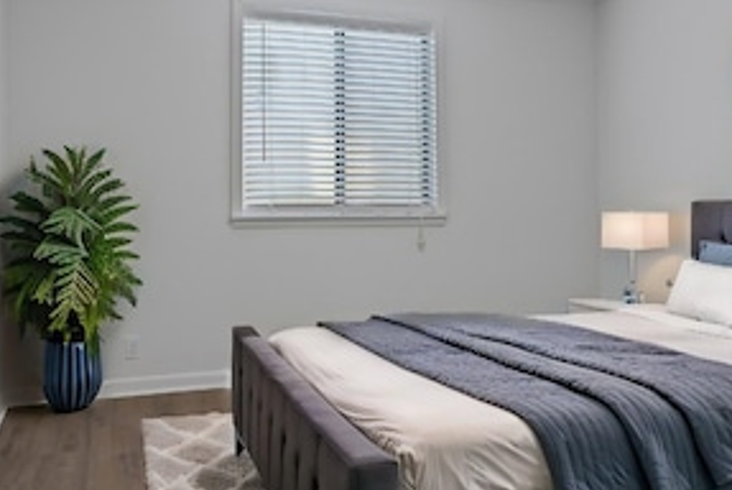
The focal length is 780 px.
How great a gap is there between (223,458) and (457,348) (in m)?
1.23

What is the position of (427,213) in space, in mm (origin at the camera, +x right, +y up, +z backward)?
(429, 223, -5351)

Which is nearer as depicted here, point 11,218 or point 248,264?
point 11,218

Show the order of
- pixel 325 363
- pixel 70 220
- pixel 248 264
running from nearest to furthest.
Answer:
pixel 325 363 < pixel 70 220 < pixel 248 264

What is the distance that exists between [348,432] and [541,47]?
426 cm

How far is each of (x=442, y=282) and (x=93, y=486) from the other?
2.86 metres

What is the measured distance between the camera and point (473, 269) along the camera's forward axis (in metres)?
5.50

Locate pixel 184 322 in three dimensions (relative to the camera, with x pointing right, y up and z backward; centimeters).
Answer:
(-112, -48, -484)

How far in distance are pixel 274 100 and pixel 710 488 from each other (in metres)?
3.65

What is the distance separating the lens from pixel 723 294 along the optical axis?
368cm

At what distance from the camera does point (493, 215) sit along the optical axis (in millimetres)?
5542

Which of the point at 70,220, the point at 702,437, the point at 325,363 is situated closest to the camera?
the point at 702,437

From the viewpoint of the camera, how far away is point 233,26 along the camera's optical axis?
4878 millimetres

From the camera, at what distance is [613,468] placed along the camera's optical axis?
205 centimetres

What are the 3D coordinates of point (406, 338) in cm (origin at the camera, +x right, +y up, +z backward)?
(17, -39, -323)

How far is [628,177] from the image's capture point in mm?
5400

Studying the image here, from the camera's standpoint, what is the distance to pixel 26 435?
12.9ft

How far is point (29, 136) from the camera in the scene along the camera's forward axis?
4.54 meters

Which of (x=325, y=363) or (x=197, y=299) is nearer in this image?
(x=325, y=363)

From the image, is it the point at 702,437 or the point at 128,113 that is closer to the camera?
the point at 702,437

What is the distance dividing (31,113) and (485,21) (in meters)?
3.05

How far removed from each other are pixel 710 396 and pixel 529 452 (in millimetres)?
626

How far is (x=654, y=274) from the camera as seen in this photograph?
16.7 feet
